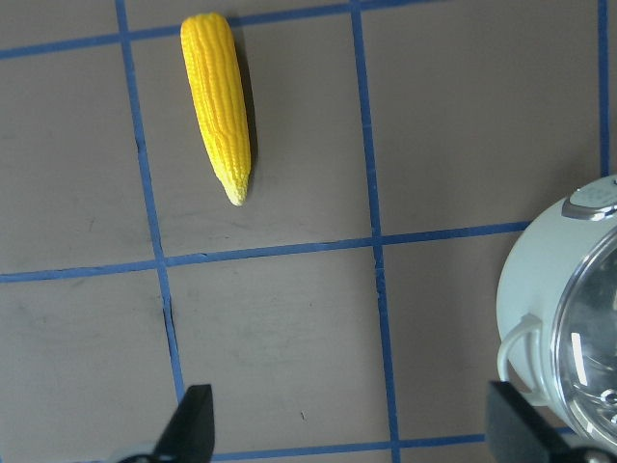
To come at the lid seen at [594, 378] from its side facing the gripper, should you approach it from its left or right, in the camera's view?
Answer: left
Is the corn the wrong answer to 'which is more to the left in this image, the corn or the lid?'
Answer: no
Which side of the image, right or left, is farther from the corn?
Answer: right
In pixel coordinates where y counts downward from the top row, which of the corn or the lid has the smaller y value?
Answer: the corn
